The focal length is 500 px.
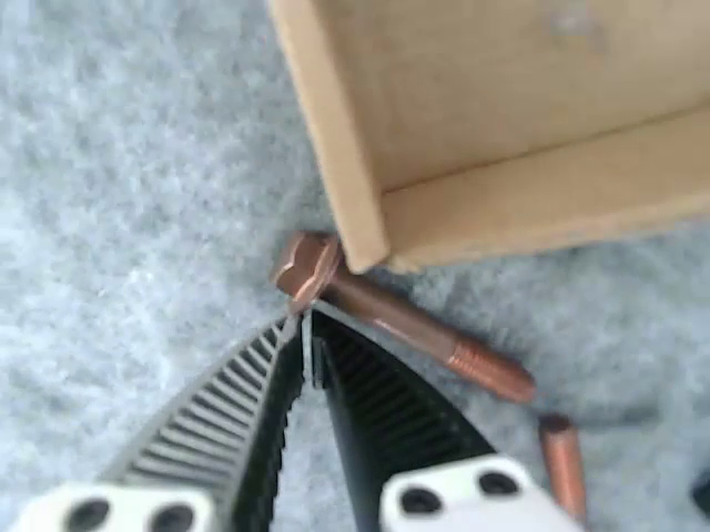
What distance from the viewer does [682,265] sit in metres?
0.122

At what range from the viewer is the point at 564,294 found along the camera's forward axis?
12.5 centimetres

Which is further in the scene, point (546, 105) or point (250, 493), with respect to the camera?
point (546, 105)

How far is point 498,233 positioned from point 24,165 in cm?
10.4

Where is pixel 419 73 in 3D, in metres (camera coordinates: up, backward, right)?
(0.041, -0.105, 0.013)

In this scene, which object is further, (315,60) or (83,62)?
(83,62)

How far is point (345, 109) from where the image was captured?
0.069 metres

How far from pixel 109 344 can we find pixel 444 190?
9.3 centimetres

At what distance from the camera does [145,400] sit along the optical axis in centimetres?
13.6

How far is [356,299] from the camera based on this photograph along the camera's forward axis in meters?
0.119

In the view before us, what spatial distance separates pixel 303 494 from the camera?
0.148 m

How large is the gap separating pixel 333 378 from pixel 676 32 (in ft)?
0.330

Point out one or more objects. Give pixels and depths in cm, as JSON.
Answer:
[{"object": "cardboard box", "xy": [332, 155], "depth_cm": 7.0}, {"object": "copper bolt", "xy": [399, 325], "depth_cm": 12.2}]

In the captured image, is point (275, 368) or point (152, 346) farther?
point (152, 346)

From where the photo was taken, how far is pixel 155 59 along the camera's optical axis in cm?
10.4

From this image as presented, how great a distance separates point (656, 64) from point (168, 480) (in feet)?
0.399

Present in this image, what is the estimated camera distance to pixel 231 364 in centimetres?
10.5

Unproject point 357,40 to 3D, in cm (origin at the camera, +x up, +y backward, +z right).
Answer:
(4.7, -10.3, 0.0)
